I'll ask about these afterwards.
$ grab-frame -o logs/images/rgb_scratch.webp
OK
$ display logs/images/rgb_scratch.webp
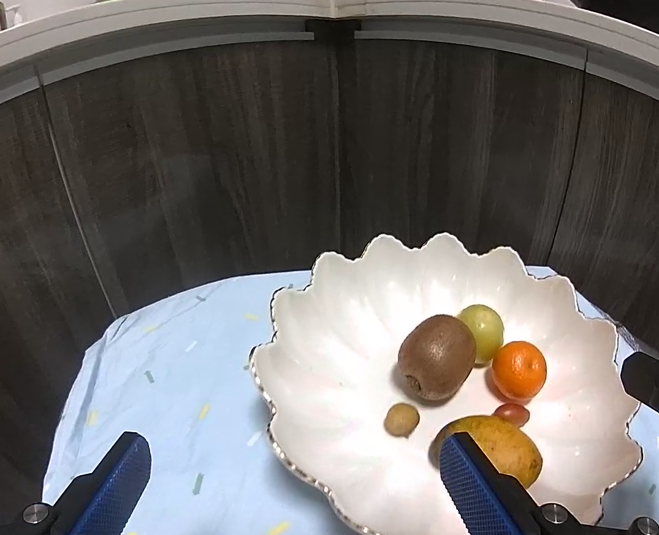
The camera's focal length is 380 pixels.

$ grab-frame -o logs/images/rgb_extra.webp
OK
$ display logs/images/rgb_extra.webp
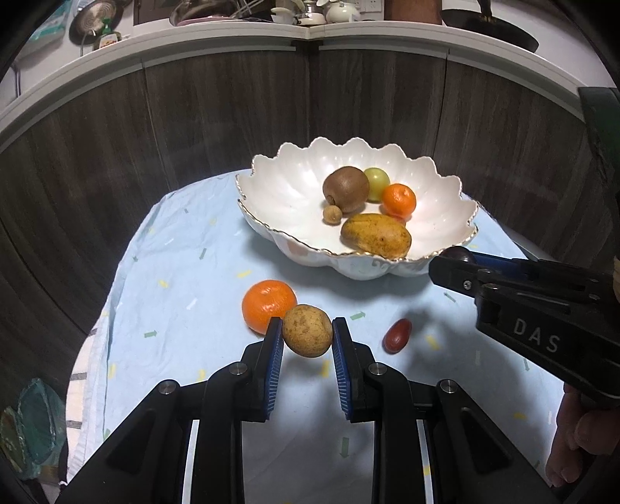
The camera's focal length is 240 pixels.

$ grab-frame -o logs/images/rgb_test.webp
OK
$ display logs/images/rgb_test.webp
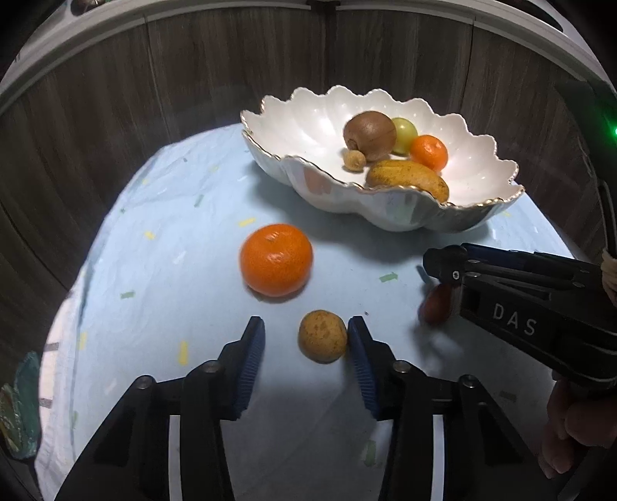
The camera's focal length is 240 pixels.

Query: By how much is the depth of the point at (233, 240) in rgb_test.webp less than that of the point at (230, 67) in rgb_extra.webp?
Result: 19.9 centimetres
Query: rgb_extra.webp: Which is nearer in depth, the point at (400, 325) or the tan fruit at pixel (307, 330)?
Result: the tan fruit at pixel (307, 330)
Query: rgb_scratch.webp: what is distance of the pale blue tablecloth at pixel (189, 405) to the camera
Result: around 26.6 centimetres
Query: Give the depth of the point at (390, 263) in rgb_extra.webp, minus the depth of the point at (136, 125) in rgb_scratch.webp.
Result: -20.8 centimetres
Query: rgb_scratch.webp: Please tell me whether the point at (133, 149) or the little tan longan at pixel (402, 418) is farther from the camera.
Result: the point at (133, 149)
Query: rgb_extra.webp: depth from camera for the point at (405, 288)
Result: around 22.7 centimetres
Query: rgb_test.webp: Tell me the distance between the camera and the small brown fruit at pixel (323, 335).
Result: around 11.2 centimetres
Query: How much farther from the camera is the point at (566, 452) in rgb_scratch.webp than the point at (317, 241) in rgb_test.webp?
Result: 3.5 centimetres
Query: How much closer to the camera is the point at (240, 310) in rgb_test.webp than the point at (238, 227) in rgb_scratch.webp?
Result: 41.2 centimetres
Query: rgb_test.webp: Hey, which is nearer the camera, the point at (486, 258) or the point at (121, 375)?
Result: the point at (121, 375)
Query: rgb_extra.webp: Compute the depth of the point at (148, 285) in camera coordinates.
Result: around 22.2 centimetres
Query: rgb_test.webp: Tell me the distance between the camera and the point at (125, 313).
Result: around 13.3 centimetres
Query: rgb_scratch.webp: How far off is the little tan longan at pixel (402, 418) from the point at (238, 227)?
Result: around 39.8 centimetres
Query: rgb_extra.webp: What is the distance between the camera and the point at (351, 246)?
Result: around 25.6 centimetres
